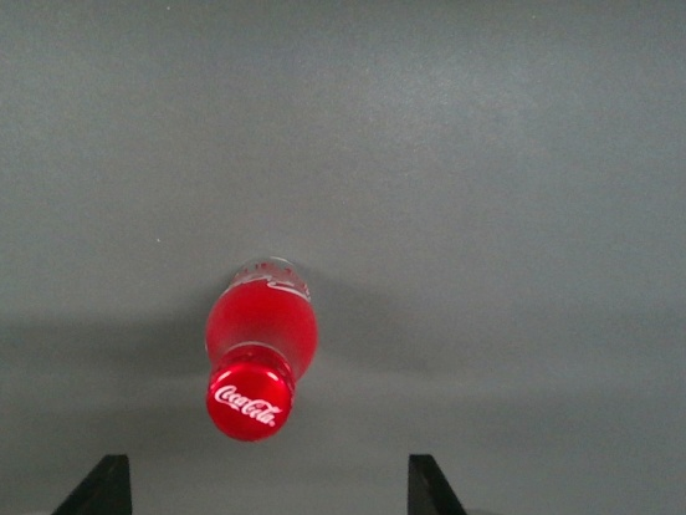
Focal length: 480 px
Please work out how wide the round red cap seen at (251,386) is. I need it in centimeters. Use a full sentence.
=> Measured across, the round red cap seen at (251,386) comes to 2.6 centimeters.
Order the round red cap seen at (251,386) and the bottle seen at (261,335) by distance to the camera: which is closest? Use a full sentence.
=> The nearer to the camera, of the round red cap seen at (251,386) and the bottle seen at (261,335), is the round red cap.
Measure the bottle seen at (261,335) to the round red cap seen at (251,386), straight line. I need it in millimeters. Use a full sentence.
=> Taking depth into account, the bottle seen at (261,335) and the round red cap seen at (251,386) are 35 millimeters apart.
